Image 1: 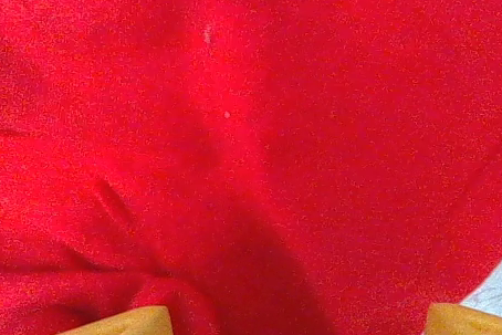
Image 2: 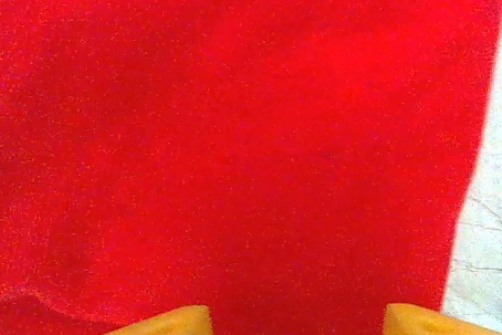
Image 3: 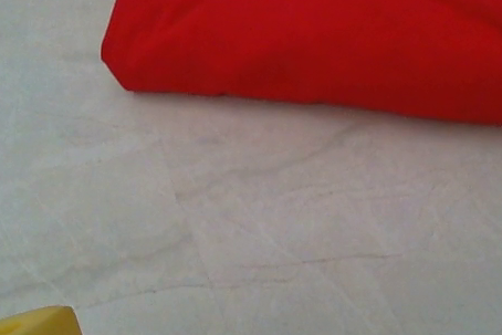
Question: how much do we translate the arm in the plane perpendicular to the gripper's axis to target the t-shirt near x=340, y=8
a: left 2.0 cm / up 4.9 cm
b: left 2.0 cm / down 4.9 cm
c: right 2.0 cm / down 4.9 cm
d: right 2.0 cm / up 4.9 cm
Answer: d

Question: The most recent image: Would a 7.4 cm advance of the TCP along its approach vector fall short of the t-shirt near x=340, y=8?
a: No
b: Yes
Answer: b

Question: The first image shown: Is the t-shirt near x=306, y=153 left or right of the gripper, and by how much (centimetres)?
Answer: right 0.3 cm

